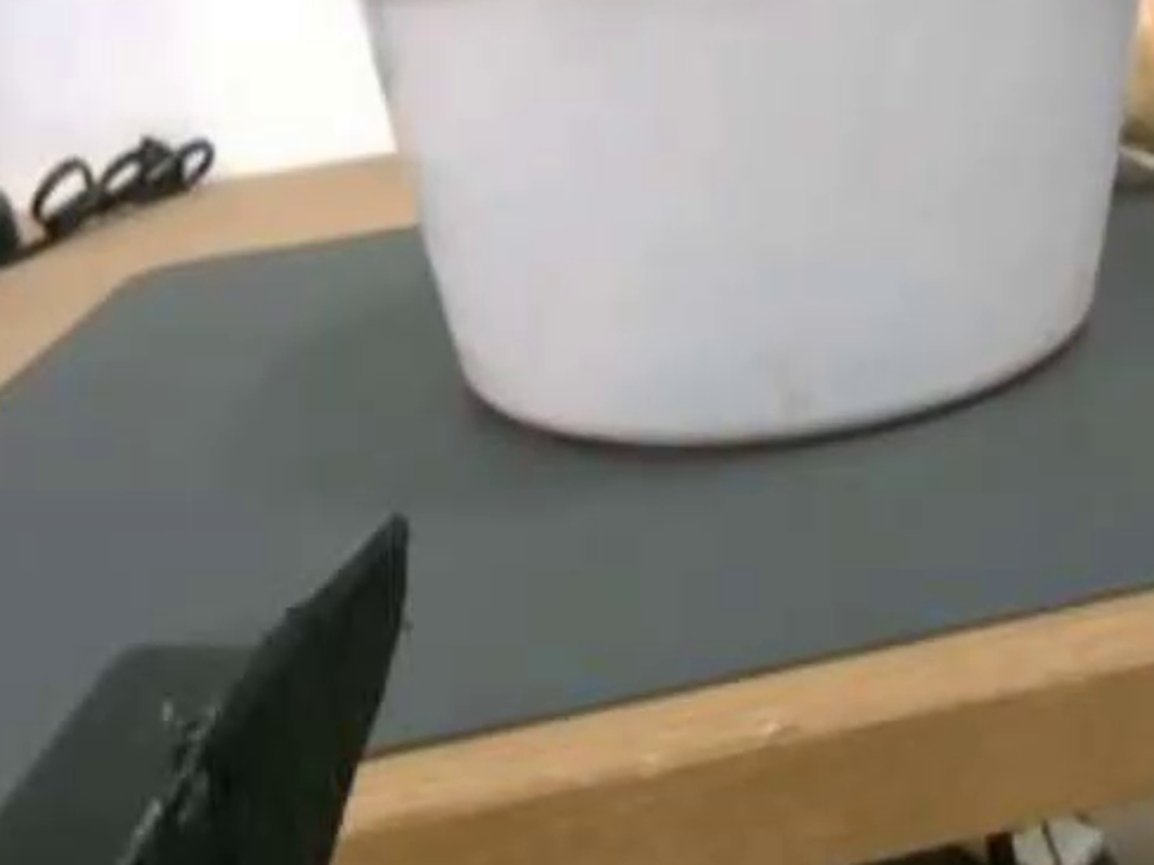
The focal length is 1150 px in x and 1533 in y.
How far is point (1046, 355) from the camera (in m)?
0.299
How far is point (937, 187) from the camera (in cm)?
25.4
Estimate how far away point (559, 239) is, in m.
0.262
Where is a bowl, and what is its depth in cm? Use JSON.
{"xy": [757, 142], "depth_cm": 24.1}
